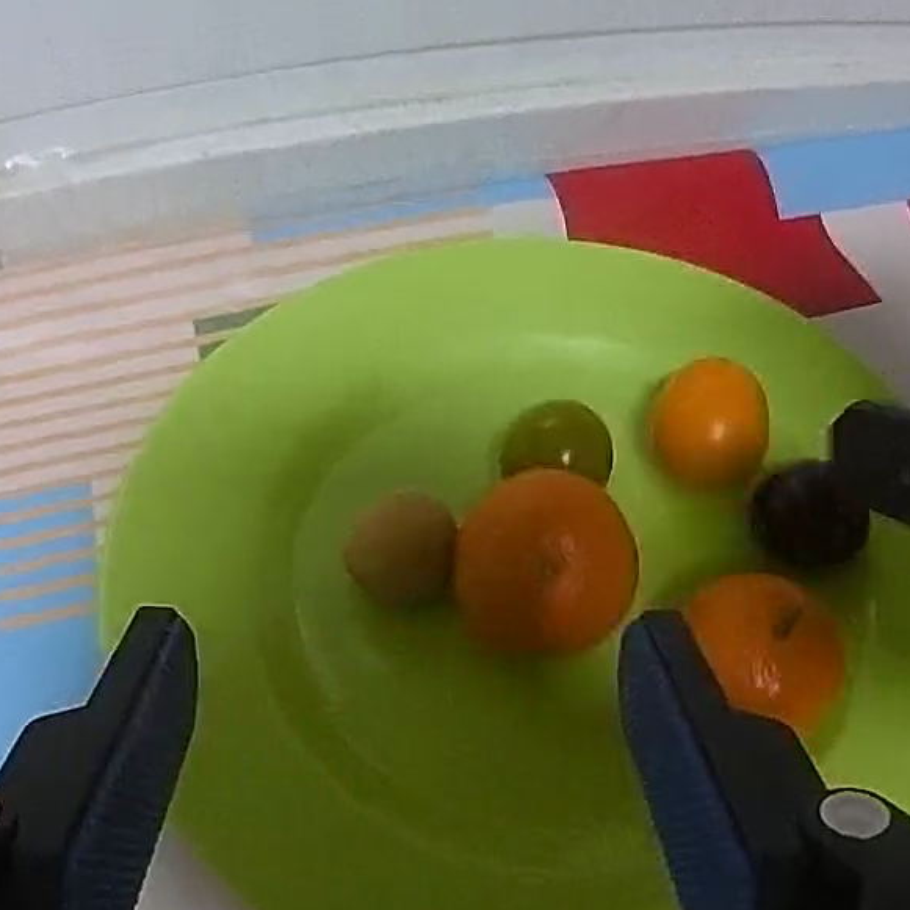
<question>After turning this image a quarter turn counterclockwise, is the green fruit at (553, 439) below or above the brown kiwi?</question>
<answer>Above.</answer>
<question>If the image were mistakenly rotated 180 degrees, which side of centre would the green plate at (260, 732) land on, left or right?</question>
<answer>Right.</answer>
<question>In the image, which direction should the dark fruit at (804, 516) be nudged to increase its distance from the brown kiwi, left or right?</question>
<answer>Right.</answer>
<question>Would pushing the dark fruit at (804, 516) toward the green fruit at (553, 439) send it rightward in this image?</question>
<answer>No.</answer>
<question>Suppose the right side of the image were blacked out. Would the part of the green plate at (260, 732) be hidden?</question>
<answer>No.</answer>
